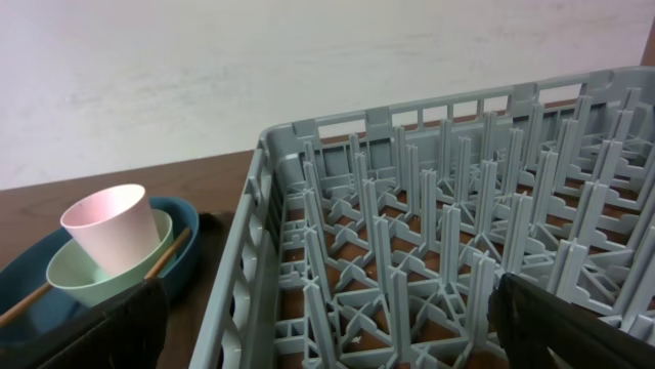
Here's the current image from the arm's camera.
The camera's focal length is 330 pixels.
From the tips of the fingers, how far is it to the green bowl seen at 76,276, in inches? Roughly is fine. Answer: 14
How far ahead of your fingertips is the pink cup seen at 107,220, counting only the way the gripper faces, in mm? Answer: 188
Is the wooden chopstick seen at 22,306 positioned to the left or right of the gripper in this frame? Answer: left
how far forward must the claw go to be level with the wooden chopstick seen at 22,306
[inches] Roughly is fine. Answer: 6
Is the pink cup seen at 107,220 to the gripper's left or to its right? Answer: left
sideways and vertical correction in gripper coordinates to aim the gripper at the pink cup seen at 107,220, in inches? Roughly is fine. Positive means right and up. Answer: [-8, -3]
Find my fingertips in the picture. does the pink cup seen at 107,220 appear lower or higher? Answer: higher
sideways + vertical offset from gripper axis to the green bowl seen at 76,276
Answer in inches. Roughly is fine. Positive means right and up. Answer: [-10, -6]
